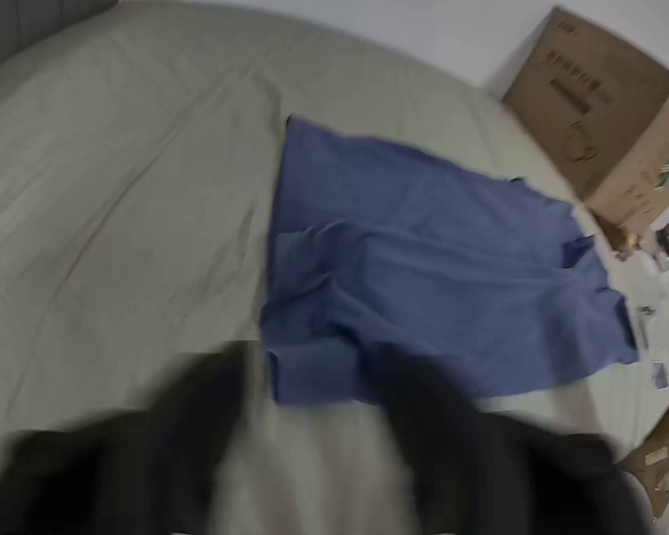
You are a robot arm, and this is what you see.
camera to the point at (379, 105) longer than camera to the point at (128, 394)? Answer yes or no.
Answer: Yes
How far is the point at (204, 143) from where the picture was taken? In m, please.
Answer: Roughly 0.263 m
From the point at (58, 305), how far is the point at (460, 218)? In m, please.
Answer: Roughly 0.407 m
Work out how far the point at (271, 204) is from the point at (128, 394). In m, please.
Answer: Roughly 0.192 m
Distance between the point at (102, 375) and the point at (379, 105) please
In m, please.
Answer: Roughly 0.502 m
